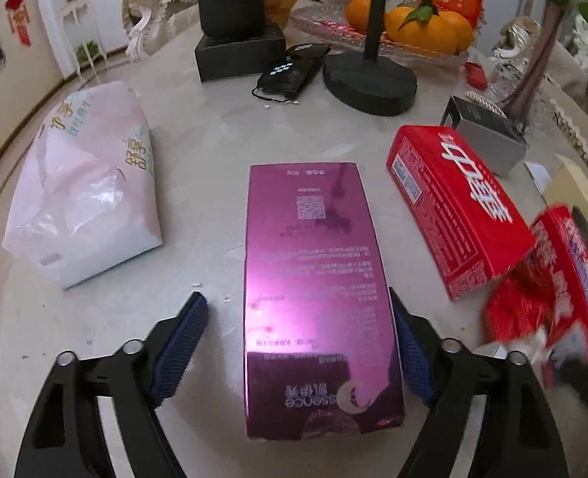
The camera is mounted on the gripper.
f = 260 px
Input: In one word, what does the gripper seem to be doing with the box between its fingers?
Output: Grasping
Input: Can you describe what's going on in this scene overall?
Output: A dark two-fingered gripper is reaching over a light-coloured tabletop, with its fingers on either side of a shiny purple box. Around it are a red box, a white package with a printed design and various dark objects. Some orange fruit sits in the background.
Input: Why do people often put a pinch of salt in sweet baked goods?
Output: A little salt balances the sweetness and brings out the other flavours.
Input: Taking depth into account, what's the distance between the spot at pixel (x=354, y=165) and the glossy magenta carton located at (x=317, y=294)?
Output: 7.3 cm
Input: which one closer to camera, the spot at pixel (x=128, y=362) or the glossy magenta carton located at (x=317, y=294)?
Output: the spot at pixel (x=128, y=362)
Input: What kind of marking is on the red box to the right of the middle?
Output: It has large white writing that looks like a Chinese character.
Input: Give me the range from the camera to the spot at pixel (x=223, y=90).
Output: 22.6 cm
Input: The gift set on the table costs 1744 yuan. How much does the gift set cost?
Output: 1744 yuan
